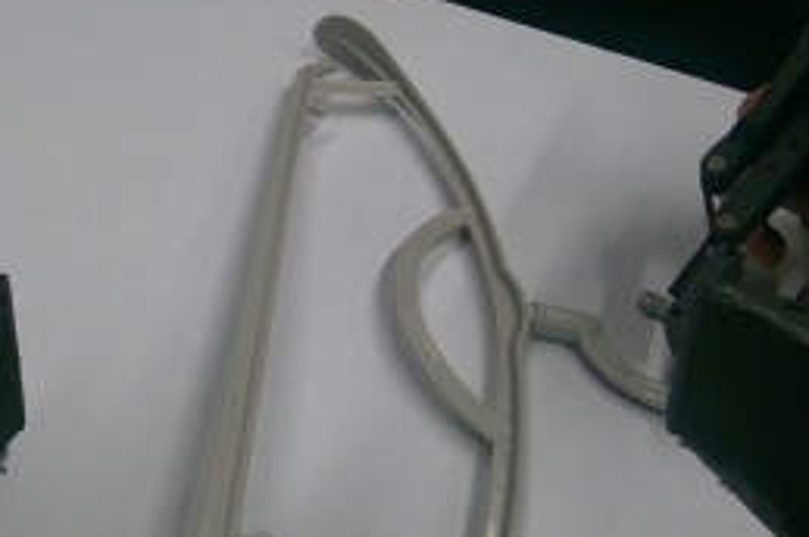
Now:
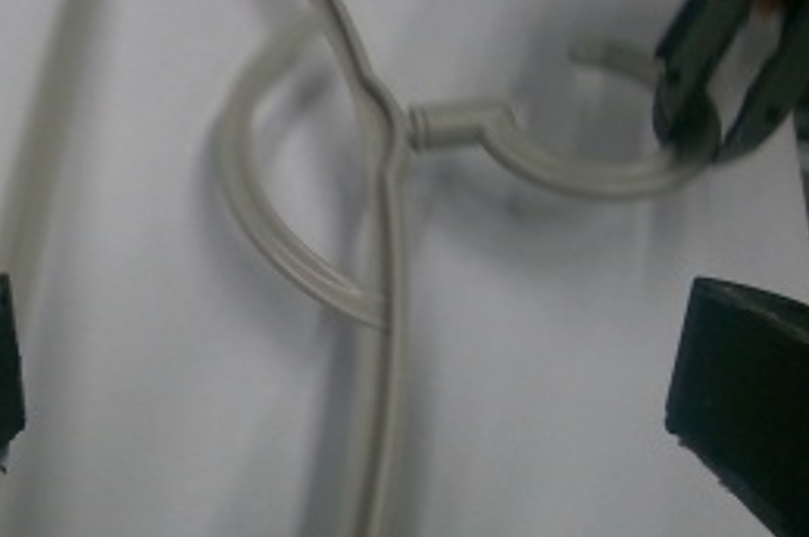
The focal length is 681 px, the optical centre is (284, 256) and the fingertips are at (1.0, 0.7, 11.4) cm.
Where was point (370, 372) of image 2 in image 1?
[502, 481]
